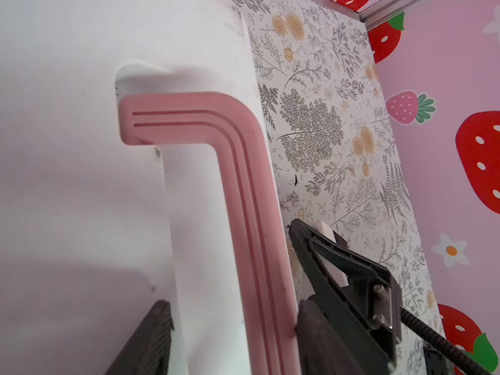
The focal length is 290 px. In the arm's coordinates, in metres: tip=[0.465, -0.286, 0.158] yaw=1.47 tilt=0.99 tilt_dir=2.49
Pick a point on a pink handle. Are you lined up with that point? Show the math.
Pink handle: at (211, 118)
Going straight down, the gripper lands at: (206, 312)
Gap right in the image ≈ -0.012 m
Gap up in the image ≈ 0.061 m
Image right, in the arm's axes = (cos(yaw), sin(yaw)) = (cos(1.47), sin(1.47)) = (0.101, 0.995)
Image up, in the arm's axes = (-sin(yaw), cos(yaw)) = (-0.995, 0.101)
Move = gap right * image right + gap up * image up = -0.012 * (0.101, 0.995) + 0.061 * (-0.995, 0.101) = (-0.062, -0.006) m
Target = tip + move = (0.465, -0.286) + (-0.062, -0.006) = (0.403, -0.292) m
Length of the move = sqrt((-0.062)^2 + (-0.006)^2) = 0.062 m
Lined up (within 0.02 m)? 0.062 >= 0.02, so no
